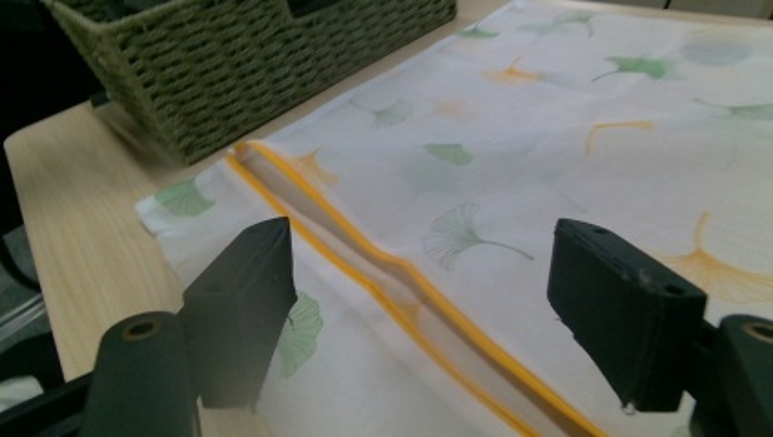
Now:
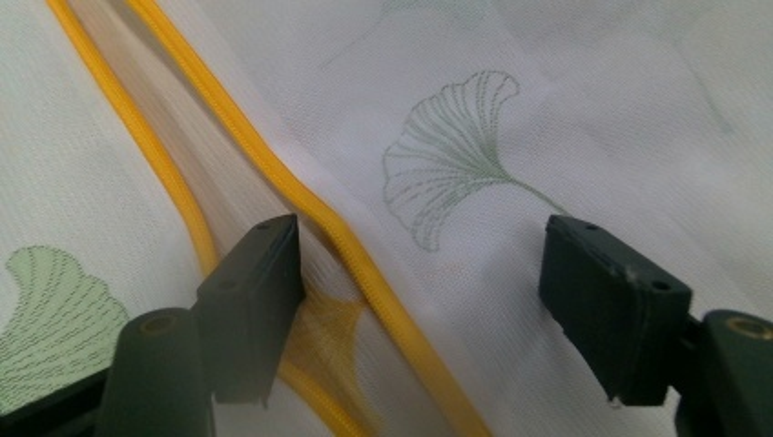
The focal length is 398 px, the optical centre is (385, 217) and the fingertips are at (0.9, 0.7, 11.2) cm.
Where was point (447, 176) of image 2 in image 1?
[454, 243]
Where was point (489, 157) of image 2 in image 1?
[471, 234]
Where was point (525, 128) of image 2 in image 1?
[485, 223]
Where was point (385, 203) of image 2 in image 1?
[425, 253]
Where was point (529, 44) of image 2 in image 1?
[479, 191]
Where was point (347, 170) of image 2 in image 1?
[405, 246]
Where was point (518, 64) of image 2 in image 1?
[477, 199]
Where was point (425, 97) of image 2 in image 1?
[438, 217]
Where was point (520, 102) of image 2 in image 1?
[481, 213]
